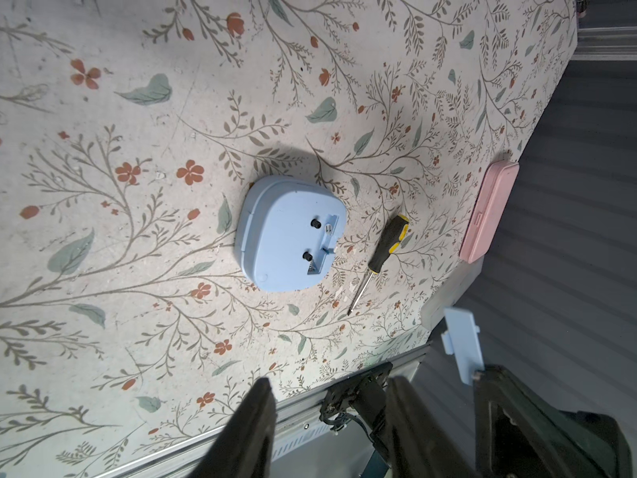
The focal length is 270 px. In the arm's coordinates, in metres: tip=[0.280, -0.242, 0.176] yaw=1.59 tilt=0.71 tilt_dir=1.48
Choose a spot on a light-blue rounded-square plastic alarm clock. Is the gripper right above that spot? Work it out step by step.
Light-blue rounded-square plastic alarm clock: at (292, 223)
Spot straight below the gripper: (188, 223)
Offset right in the picture ≈ 0.065 m
Offset up in the picture ≈ -0.006 m
Picture right, in the arm's axes = (cos(yaw), sin(yaw)) = (cos(1.59), sin(1.59)) = (-0.019, 1.000)
Picture up, in the arm's axes = (-sin(yaw), cos(yaw)) = (-1.000, -0.019)
Move = offset right × picture right + offset up × picture up = 0.065 × (-0.019, 1.000) + (-0.006) × (-1.000, -0.019) = (0.005, 0.065) m
New position = tip + move = (0.280, -0.242) + (0.005, 0.065) = (0.285, -0.177) m
Length of the move = √(0.005² + 0.065²) = 0.065 m
Lined up (within 0.02 m)? 0.065 ≥ 0.02, so no
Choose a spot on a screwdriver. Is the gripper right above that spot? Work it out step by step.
Screwdriver: at (395, 230)
Spot straight below the gripper: (188, 223)
Offset right in the picture ≈ 0.231 m
Offset up in the picture ≈ -0.079 m
Picture right, in the arm's axes = (cos(yaw), sin(yaw)) = (cos(1.59), sin(1.59)) = (-0.019, 1.000)
Picture up, in the arm's axes = (-sin(yaw), cos(yaw)) = (-1.000, -0.019)
Move = offset right × picture right + offset up × picture up = 0.231 × (-0.019, 1.000) + (-0.079) × (-1.000, -0.019) = (0.075, 0.233) m
New position = tip + move = (0.280, -0.242) + (0.075, 0.233) = (0.355, -0.009) m
Length of the move = √(0.075² + 0.233²) = 0.245 m
Lined up (within 0.02 m)? 0.245 ≥ 0.02, so no
